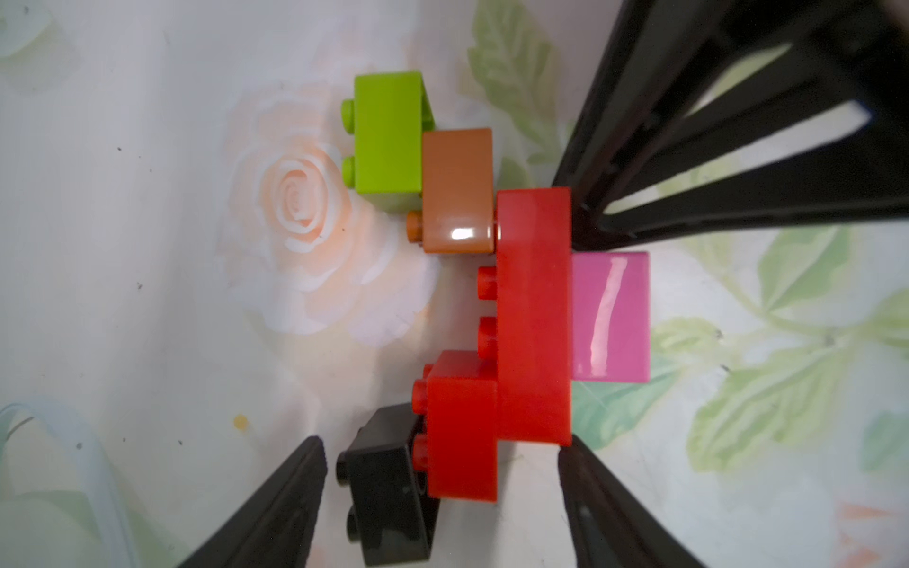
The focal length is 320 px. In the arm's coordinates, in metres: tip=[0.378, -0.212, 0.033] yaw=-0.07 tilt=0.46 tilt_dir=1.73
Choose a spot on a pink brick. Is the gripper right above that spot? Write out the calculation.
Pink brick: at (610, 316)
Where the gripper would land: (445, 455)
Gap right in the image ~ 0.048 m
Gap up in the image ~ 0.039 m
Image right, in the arm's axes = (cos(yaw), sin(yaw)) = (cos(-0.07), sin(-0.07)) = (0.998, -0.070)
Image up, in the arm's axes = (-sin(yaw), cos(yaw)) = (0.070, 0.998)
Move = gap right * image right + gap up * image up = 0.048 * (0.998, -0.070) + 0.039 * (0.070, 0.998) = (0.051, 0.036) m
Target = tip + move = (0.378, -0.212) + (0.051, 0.036) = (0.429, -0.176) m
Length of the move = sqrt(0.051**2 + 0.036**2) = 0.062 m
Lined up (within 0.02 m)? 0.062 >= 0.02, so no
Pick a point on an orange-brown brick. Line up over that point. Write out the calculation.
Orange-brown brick: at (457, 192)
Where the gripper would land: (445, 455)
Gap right in the image ~ 0.004 m
Gap up in the image ~ 0.073 m
Image right, in the arm's axes = (cos(yaw), sin(yaw)) = (cos(-0.07), sin(-0.07)) = (0.998, -0.070)
Image up, in the arm's axes = (-sin(yaw), cos(yaw)) = (0.070, 0.998)
Move = gap right * image right + gap up * image up = 0.004 * (0.998, -0.070) + 0.073 * (0.070, 0.998) = (0.009, 0.073) m
Target = tip + move = (0.378, -0.212) + (0.009, 0.073) = (0.387, -0.139) m
Length of the move = sqrt(0.009**2 + 0.073**2) = 0.074 m
Lined up before the move (within 0.02 m)? 0.074 >= 0.02, so no
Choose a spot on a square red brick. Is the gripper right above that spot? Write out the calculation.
Square red brick: at (461, 428)
Where the gripper would land: (445, 455)
Gap right in the image ~ 0.005 m
Gap up in the image ~ 0.009 m
Image right, in the arm's axes = (cos(yaw), sin(yaw)) = (cos(-0.07), sin(-0.07)) = (0.998, -0.070)
Image up, in the arm's axes = (-sin(yaw), cos(yaw)) = (0.070, 0.998)
Move = gap right * image right + gap up * image up = 0.005 * (0.998, -0.070) + 0.009 * (0.070, 0.998) = (0.006, 0.009) m
Target = tip + move = (0.378, -0.212) + (0.006, 0.009) = (0.384, -0.203) m
Length of the move = sqrt(0.006**2 + 0.009**2) = 0.011 m
Lined up (within 0.02 m)? 0.011 < 0.02, so yes
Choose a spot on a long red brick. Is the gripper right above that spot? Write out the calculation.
Long red brick: at (532, 245)
Where the gripper would land: (445, 455)
Gap right in the image ~ 0.025 m
Gap up in the image ~ 0.059 m
Image right, in the arm's axes = (cos(yaw), sin(yaw)) = (cos(-0.07), sin(-0.07)) = (0.998, -0.070)
Image up, in the arm's axes = (-sin(yaw), cos(yaw)) = (0.070, 0.998)
Move = gap right * image right + gap up * image up = 0.025 * (0.998, -0.070) + 0.059 * (0.070, 0.998) = (0.029, 0.057) m
Target = tip + move = (0.378, -0.212) + (0.029, 0.057) = (0.407, -0.155) m
Length of the move = sqrt(0.029**2 + 0.057**2) = 0.064 m
Lined up (within 0.02 m)? 0.064 >= 0.02, so no
